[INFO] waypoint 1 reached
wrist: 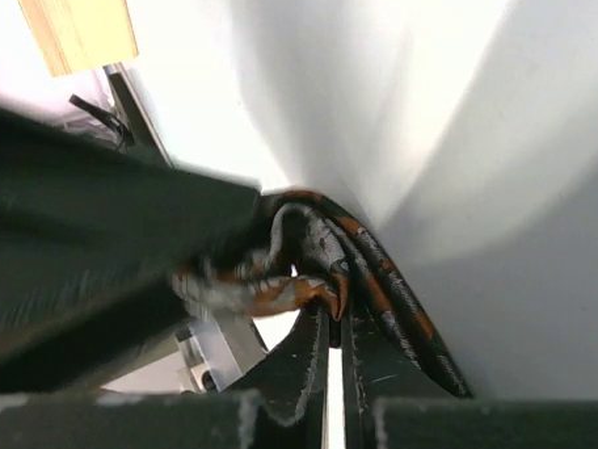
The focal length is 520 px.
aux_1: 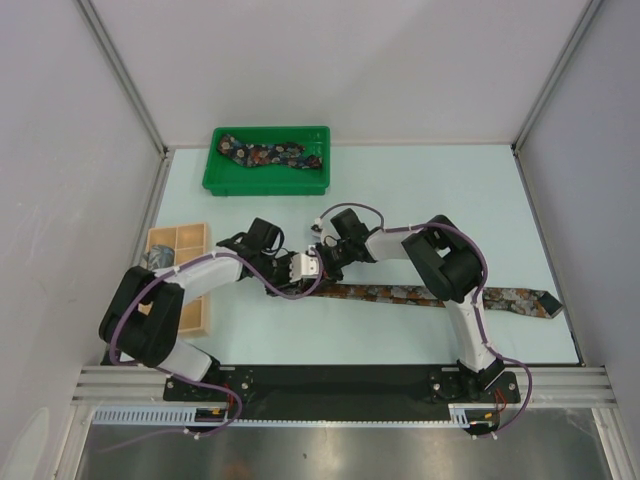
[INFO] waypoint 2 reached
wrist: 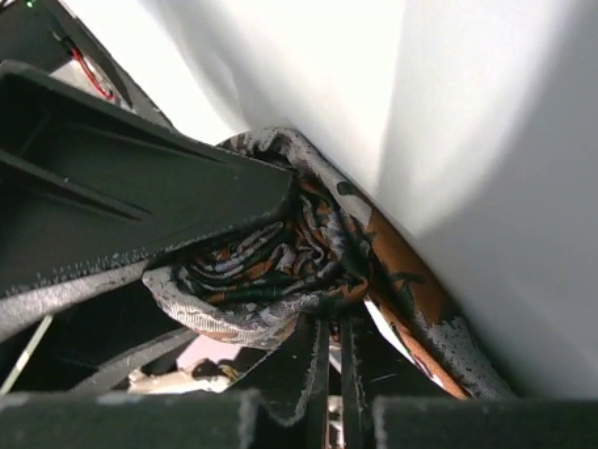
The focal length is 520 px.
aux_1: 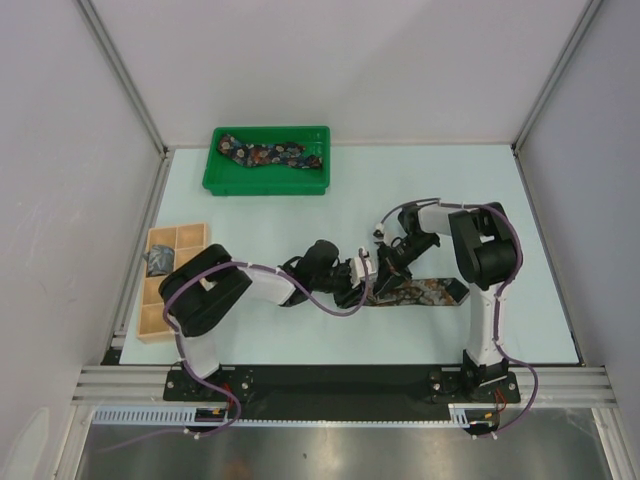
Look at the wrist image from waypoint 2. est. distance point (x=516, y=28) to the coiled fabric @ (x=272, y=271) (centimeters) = 9.5
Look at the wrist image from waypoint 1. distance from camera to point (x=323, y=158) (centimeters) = 14.2
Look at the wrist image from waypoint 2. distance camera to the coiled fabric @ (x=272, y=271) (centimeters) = 13.9
